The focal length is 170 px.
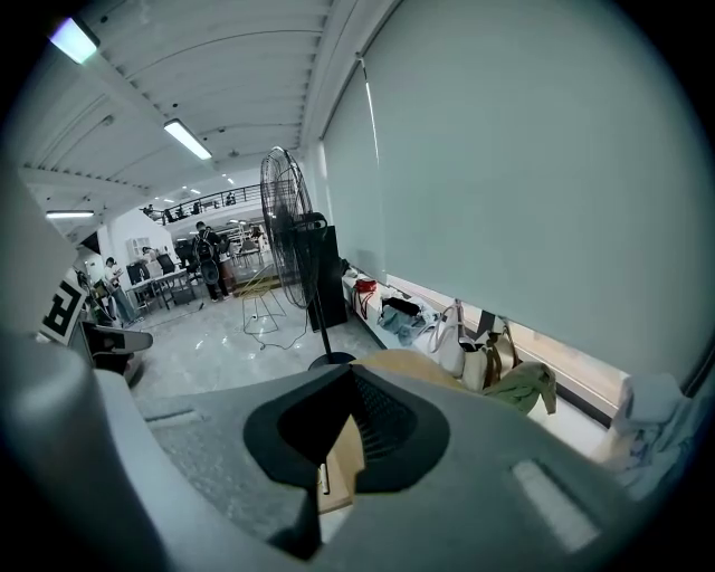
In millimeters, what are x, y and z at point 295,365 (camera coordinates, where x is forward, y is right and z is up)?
(1287, -497, -714)

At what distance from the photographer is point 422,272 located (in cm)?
97.5

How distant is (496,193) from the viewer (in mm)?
477

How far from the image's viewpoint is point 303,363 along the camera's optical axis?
1.309m

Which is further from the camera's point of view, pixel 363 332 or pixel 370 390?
pixel 363 332

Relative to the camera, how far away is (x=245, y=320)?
209.7cm

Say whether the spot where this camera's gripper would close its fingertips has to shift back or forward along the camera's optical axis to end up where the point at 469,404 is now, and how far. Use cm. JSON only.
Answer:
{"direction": "back", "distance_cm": 5.1}

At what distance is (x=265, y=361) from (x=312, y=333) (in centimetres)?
54.7

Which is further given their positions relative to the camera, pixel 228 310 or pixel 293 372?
pixel 228 310

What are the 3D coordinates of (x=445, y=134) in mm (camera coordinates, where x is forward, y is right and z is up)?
(567, 415, 672)

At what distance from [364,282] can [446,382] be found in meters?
1.153

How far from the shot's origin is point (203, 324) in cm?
203.1

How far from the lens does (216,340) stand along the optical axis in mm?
1671

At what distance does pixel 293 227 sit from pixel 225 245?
4.151 m

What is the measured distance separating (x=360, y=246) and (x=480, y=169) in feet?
4.518

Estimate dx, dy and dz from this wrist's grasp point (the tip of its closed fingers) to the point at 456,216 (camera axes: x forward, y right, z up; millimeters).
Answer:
(567, 473, 351)

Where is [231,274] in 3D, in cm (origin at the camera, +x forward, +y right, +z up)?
(327.7, -274.3, 15.5)

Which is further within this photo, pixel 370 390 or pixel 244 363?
pixel 244 363

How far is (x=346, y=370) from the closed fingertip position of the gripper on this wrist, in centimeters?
1.1

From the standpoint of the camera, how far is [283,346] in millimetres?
1538

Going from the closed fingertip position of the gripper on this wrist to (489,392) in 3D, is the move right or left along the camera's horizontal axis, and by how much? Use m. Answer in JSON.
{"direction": "right", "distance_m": 0.461}

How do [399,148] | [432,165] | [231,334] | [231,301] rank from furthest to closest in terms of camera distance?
[231,301] > [231,334] > [399,148] > [432,165]

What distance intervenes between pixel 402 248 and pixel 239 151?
360.3 centimetres

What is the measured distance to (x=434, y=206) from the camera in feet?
2.546

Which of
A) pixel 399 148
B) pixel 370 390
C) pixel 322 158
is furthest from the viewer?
pixel 322 158

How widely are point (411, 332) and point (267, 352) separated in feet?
4.481

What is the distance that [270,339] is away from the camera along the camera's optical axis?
5.478ft
